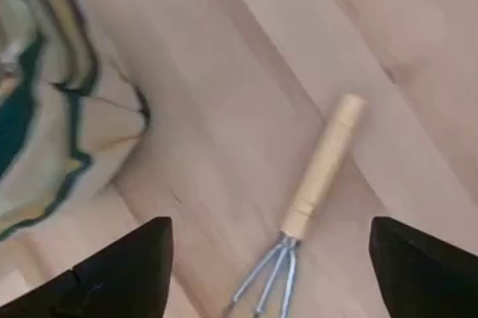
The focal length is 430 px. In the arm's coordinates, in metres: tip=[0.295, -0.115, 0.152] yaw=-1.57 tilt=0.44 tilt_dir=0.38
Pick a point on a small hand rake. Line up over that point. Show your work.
Small hand rake: pixel (299, 219)
Where the gripper would land: (296, 211)
Offset right in the picture ≈ 0.002 m
Offset up in the picture ≈ -0.004 m
Picture right, in the arm's axes = (cos(yaw), sin(yaw)) = (cos(-1.57), sin(-1.57)) = (0.001, -1.000)
Picture up, in the arm's axes = (-sin(yaw), cos(yaw)) = (1.000, 0.001)
Move = offset right * picture right + offset up * picture up = 0.002 * (0.001, -1.000) + (-0.004) * (1.000, 0.001) = (-0.004, -0.002) m
Target = tip + move = (0.295, -0.115) + (-0.004, -0.002) = (0.291, -0.117) m
Length of the move = sqrt((-0.004)^2 + (-0.002)^2) = 0.004 m
Lined up already (within 0.02 m)? 0.004 < 0.02, so yes
